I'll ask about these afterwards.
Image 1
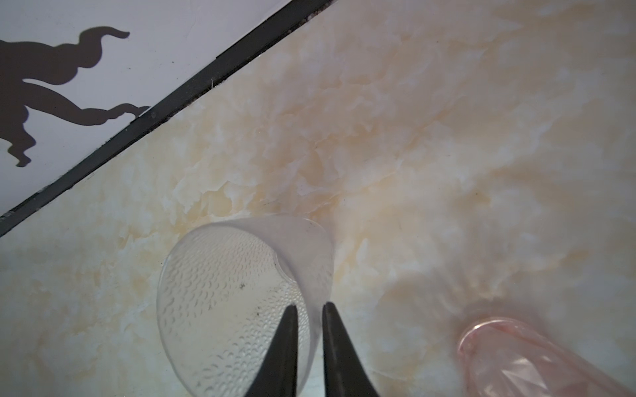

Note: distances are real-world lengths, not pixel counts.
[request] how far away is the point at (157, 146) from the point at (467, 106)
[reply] 28.7 centimeters
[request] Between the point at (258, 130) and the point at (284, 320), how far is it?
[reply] 15.7 centimeters
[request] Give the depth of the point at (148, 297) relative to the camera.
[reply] 24.3 centimeters
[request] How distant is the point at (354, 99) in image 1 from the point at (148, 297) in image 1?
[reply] 28.3 centimeters
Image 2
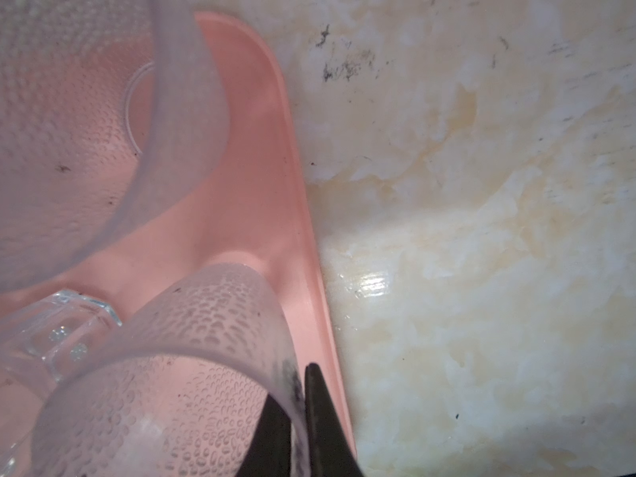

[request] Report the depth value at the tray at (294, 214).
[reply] 14.3 centimeters
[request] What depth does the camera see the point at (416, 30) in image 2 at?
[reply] 13.0 centimeters
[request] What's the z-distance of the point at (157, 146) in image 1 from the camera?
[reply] 24.2 centimeters
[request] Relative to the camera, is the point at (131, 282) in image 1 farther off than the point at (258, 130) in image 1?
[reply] yes
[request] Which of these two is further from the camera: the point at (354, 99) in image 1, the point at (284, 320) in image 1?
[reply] the point at (354, 99) in image 1
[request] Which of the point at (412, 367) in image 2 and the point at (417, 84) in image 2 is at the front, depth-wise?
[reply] the point at (417, 84) in image 2
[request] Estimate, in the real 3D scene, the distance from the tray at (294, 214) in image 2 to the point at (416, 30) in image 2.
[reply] 10.3 centimeters
